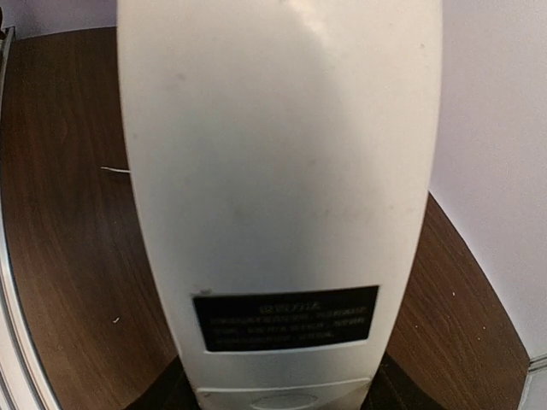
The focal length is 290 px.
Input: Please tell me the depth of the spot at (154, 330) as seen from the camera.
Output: Roughly 23.0 cm
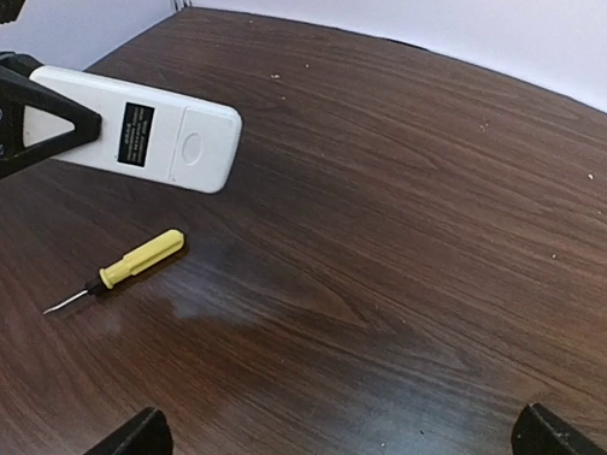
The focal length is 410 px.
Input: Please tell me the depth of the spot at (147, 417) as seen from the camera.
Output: Roughly 8.8 cm
